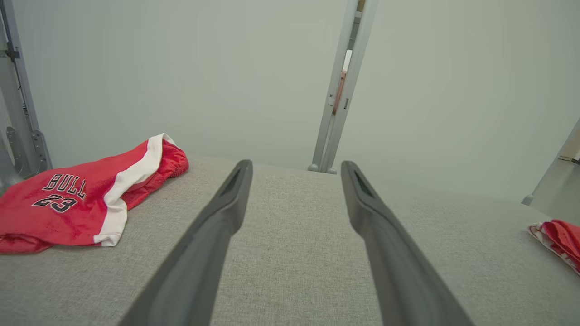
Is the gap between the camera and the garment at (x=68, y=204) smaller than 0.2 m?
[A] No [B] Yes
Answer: [A] No
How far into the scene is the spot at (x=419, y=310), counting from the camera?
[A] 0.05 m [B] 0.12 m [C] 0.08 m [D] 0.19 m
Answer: [A] 0.05 m
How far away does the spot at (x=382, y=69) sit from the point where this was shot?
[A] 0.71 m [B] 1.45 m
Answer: [A] 0.71 m
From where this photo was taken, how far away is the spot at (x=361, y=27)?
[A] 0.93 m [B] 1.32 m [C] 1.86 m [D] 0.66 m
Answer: [D] 0.66 m
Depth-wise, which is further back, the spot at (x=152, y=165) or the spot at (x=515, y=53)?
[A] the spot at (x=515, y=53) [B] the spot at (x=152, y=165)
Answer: [A] the spot at (x=515, y=53)
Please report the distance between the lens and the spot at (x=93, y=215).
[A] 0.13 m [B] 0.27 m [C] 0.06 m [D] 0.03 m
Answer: [B] 0.27 m
